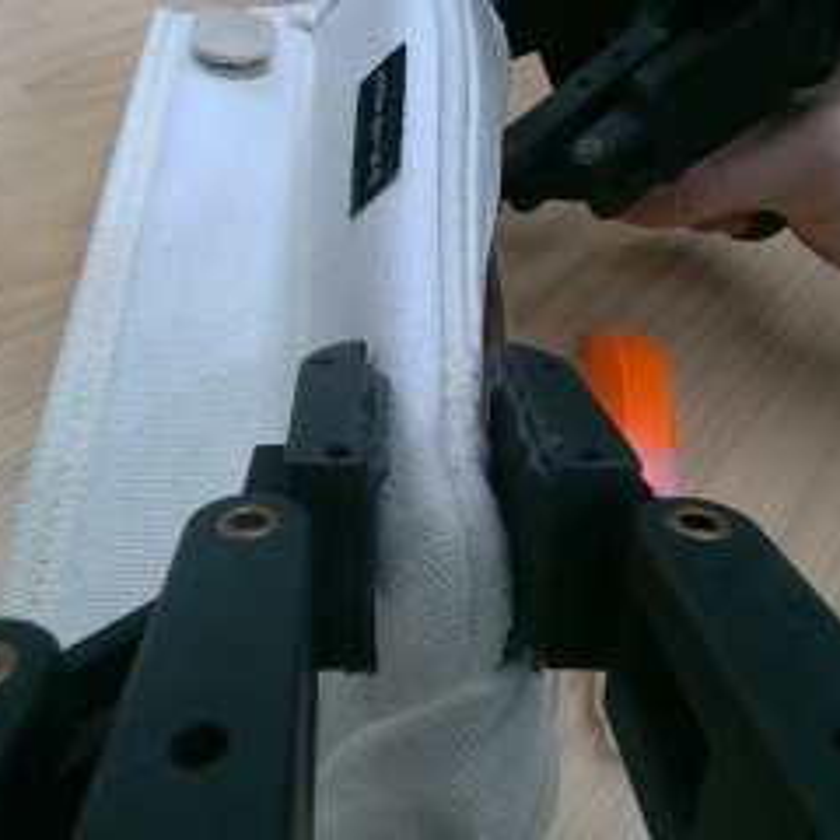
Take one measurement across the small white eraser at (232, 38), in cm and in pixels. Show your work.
Real size ≈ 2.5 cm
Endpoints: (194, 38), (274, 38)
Size in the image = 274 - 194 = 80 px
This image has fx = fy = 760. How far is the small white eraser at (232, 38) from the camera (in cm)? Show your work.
Distance from the camera = focal length · real size / size in the image = 760 · 2.5 / 80 = 23.8 cm
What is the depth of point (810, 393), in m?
0.262
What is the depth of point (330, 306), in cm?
15.8
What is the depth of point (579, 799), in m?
0.170
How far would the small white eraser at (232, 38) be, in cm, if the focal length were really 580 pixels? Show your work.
Distance from the camera = focal length · real size / size in the image = 580 · 2.5 / 80 = 18.1 cm
